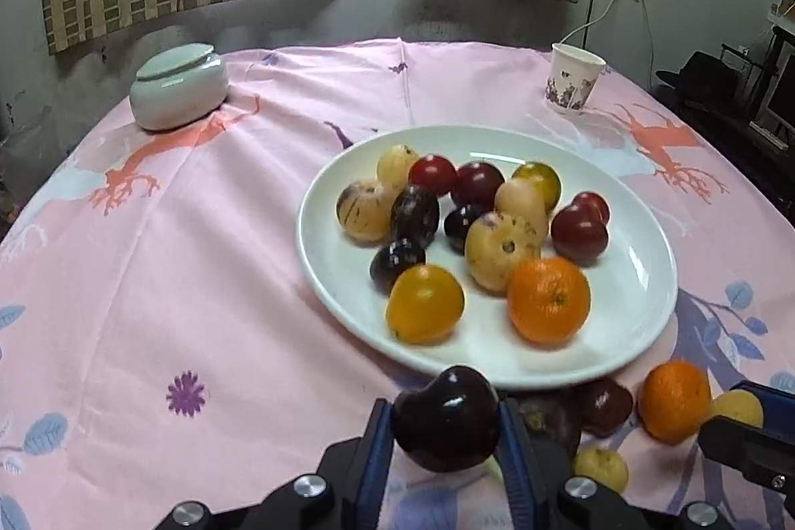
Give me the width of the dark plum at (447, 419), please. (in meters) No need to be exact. 0.03m
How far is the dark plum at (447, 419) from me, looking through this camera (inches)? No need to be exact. 4in
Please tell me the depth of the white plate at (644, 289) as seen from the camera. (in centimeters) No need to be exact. 25cm
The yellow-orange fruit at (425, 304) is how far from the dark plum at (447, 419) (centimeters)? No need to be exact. 10cm
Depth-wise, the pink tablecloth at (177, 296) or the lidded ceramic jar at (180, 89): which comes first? the pink tablecloth
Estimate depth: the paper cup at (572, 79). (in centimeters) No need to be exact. 44cm
